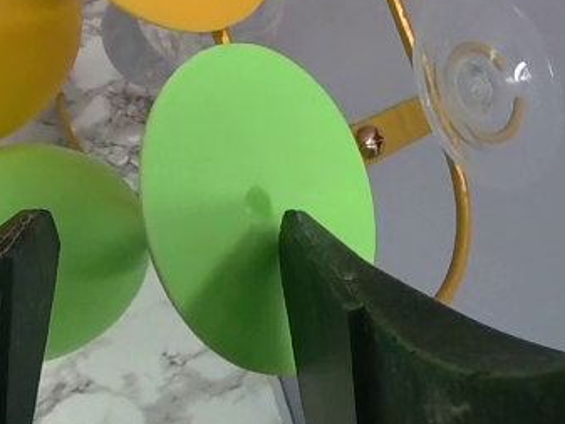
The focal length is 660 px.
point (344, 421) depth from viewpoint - 90 millimeters.
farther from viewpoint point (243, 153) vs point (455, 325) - Point (243, 153).
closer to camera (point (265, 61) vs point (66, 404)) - Point (265, 61).
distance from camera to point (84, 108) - 488 millimeters.
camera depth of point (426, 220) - 469 millimeters.
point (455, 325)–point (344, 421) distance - 19 millimeters.
